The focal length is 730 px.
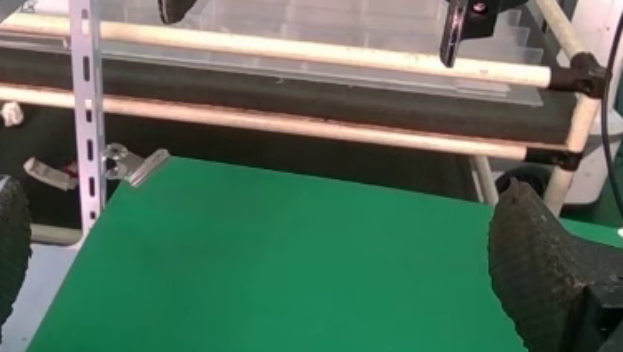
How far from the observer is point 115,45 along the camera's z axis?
1.08 meters

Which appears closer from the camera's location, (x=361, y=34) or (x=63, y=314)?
(x=63, y=314)

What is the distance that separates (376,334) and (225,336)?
13.1cm

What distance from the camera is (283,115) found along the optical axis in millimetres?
1057

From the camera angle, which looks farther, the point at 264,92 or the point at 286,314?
the point at 264,92

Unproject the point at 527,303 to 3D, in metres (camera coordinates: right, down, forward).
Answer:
(0.041, 0.025, 0.147)

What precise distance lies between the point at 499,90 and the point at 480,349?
0.53 m

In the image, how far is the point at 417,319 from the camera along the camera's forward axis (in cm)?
66.0

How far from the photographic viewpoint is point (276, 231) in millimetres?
730

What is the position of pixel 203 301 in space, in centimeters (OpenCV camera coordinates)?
(-9.7, 11.1, 63.6)

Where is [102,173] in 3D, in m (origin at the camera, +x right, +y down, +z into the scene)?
(-0.222, -0.002, 0.744)

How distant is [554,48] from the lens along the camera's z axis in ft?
3.71

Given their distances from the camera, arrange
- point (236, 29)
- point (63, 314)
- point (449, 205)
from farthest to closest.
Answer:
point (236, 29), point (449, 205), point (63, 314)

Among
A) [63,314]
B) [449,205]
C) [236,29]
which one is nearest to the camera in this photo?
[63,314]

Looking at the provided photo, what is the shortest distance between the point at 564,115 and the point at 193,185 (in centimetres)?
55.7

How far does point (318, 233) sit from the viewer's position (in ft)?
2.43

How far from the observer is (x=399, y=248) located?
2.426 feet

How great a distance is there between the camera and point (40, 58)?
1.06m

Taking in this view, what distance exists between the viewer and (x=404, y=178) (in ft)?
4.74

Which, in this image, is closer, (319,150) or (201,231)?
(201,231)

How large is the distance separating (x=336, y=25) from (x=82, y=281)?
2.235 ft

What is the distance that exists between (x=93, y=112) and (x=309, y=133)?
1.410ft

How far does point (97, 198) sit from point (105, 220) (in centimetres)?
6.3
